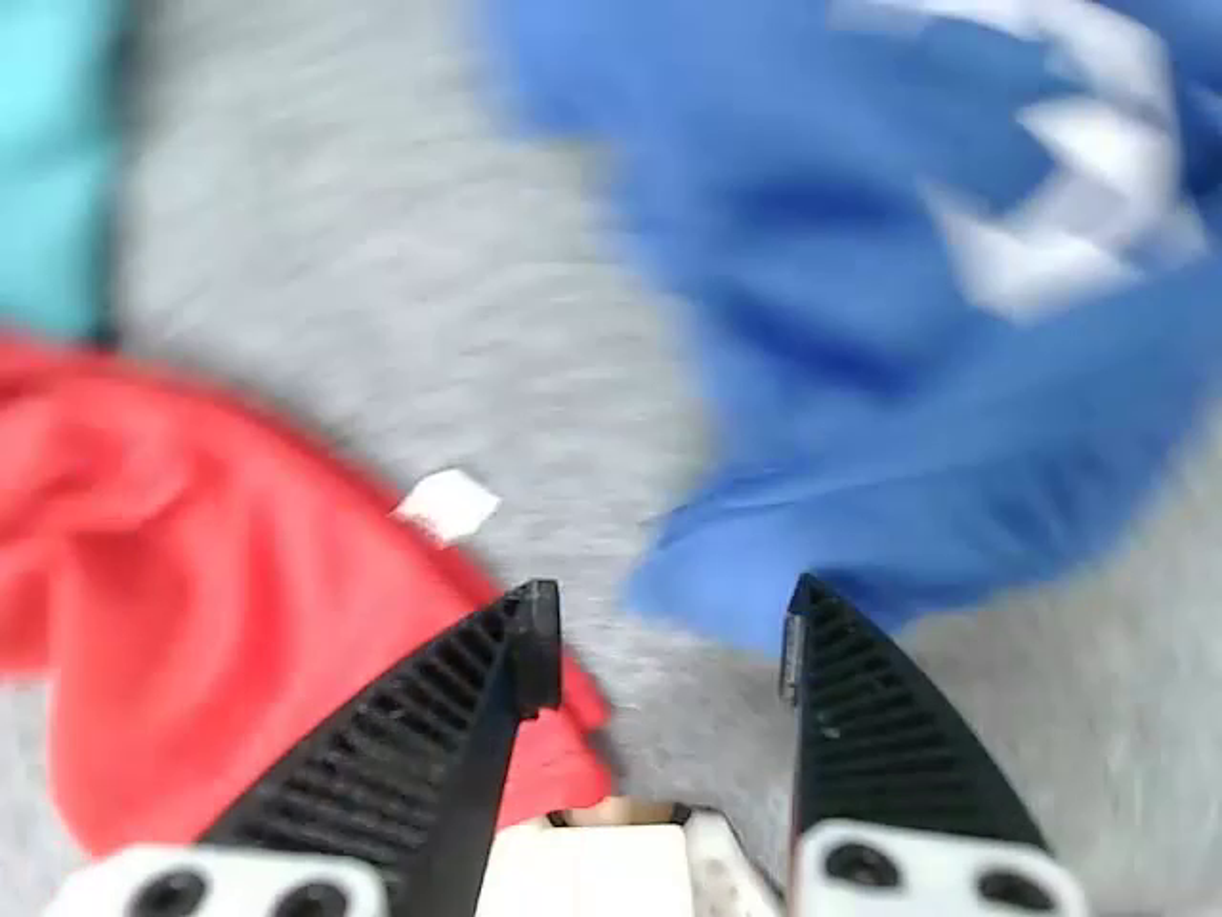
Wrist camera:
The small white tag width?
2.0 cm
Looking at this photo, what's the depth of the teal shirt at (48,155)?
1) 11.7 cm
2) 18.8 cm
2
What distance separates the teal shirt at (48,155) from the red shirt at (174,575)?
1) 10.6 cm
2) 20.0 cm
1
